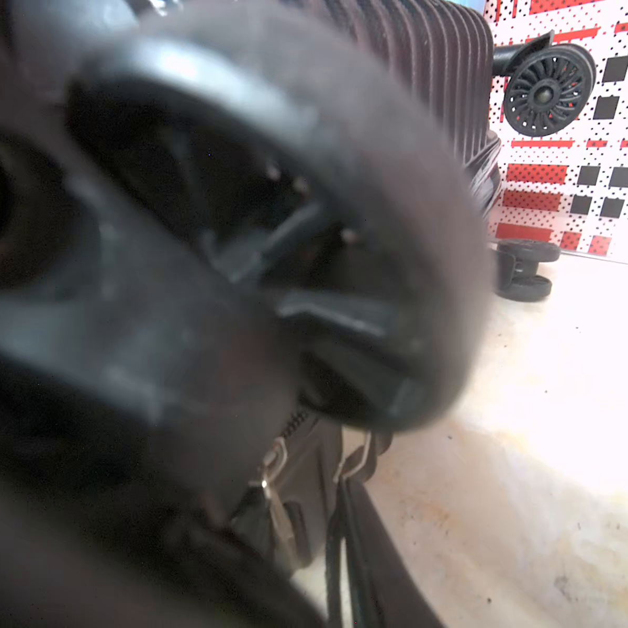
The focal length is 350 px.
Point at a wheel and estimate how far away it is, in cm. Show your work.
Location: (547, 92)
Edge pixels: (514, 72), (583, 106)
Span in the image = √((583 - 514)² + (106 - 72)²) = 77 px
Actual span ≈ 5.0 cm
Depth = focal length · actual span / span in the image = 350 · 5.0 / 77 = 22.7 cm
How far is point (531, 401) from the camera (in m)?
0.255
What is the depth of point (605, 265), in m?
0.409
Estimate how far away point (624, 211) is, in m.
0.398
